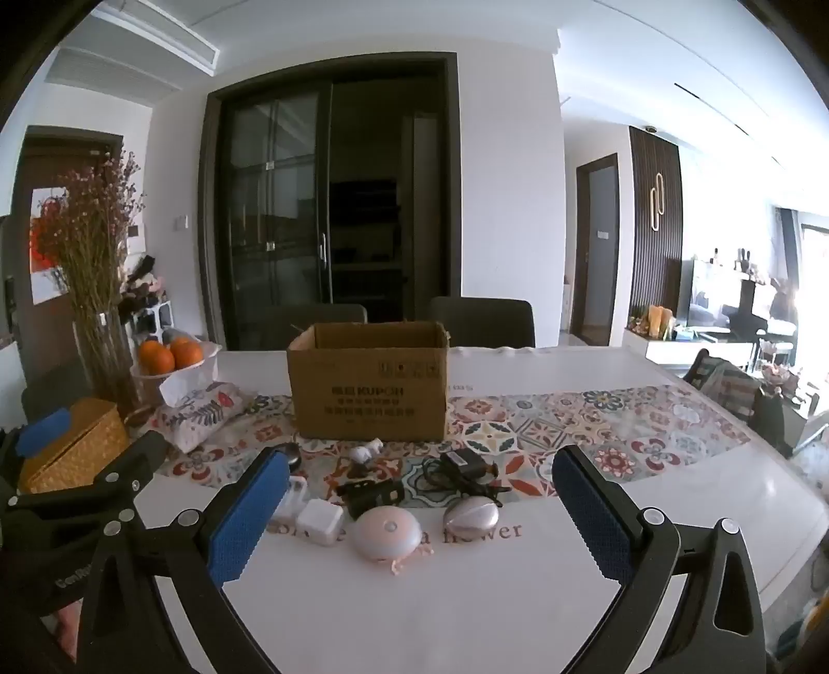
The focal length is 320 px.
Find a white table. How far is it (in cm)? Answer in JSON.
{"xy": [466, 612], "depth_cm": 21.8}
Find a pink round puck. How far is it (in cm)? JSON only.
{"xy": [388, 534], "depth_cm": 27.7}
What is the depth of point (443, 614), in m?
0.217
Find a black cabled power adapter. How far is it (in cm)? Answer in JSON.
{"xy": [463, 469], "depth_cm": 37.1}
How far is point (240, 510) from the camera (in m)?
0.072
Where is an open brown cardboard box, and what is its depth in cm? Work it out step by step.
Position in the image: (368, 387)
Opposite edges: (289, 381), (447, 381)
Apparent span = 447 − 289 = 158 px
Actual span ≈ 22.9 cm
Depth = focal length × actual span ÷ apparent span = 320 × 22.9 ÷ 158 = 46.4 cm
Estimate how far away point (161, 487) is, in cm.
32.8
